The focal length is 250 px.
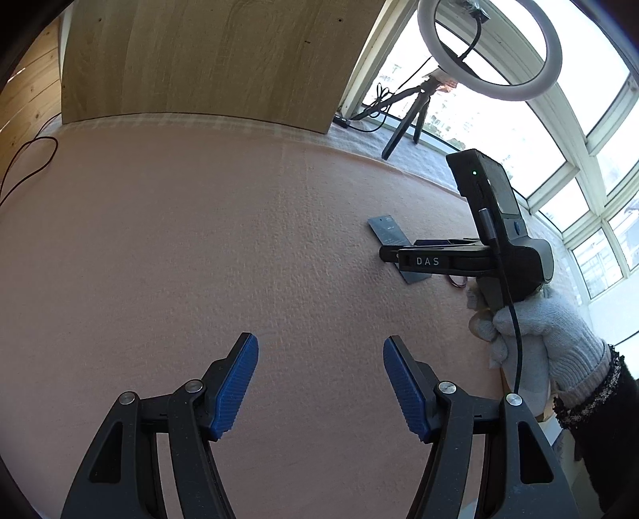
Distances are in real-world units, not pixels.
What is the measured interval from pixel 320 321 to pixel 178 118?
370 millimetres

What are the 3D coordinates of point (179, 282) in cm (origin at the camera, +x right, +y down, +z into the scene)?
(-11.9, 0.8, 18.3)

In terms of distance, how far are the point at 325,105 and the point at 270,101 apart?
89mm

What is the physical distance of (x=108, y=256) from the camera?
0.165 m

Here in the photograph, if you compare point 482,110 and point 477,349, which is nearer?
point 477,349

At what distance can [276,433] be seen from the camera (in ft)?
0.507

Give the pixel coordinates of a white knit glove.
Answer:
(539,335)

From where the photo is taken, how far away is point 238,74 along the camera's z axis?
10.52 inches

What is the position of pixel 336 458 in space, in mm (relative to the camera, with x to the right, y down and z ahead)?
(13, 149, 157)

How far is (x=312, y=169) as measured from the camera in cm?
31.0

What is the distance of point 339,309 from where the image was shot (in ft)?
0.736

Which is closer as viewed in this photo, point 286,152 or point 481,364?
point 481,364

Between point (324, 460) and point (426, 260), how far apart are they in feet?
0.599

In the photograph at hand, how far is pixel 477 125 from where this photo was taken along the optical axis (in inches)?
19.91

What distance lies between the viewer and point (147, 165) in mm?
225

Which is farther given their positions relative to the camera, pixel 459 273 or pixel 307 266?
pixel 307 266

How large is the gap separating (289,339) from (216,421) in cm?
13.5

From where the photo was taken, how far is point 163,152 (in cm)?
24.3
